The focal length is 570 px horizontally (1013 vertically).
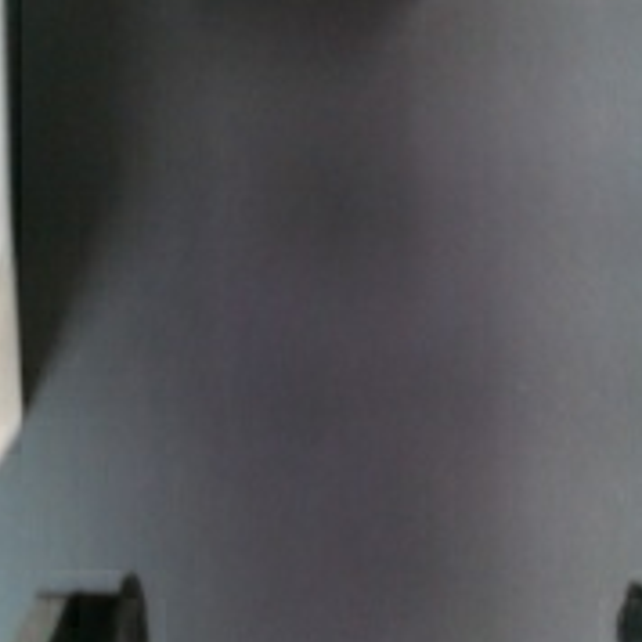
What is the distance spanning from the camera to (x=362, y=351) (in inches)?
4.81

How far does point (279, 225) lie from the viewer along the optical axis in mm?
118

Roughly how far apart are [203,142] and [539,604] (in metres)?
0.096

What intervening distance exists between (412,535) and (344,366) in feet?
0.091

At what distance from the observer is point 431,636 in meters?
0.132

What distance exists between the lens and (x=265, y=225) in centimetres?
11.8

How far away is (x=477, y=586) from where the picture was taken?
0.131 metres

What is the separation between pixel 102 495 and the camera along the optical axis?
123 mm

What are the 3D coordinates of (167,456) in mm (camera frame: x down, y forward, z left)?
(16, 123, 33)

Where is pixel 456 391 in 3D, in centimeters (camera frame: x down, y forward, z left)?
(0.9, 12.4, -3.0)

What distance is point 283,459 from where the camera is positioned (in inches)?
4.89

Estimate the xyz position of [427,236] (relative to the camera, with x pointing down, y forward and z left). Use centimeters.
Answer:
(-1.0, 11.9, -2.2)

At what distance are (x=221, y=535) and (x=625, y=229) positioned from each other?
9.6 centimetres

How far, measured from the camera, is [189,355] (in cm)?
12.0

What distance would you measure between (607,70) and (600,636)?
0.074 meters

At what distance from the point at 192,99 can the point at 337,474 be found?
0.053 metres

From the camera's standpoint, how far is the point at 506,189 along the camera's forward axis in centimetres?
11.9
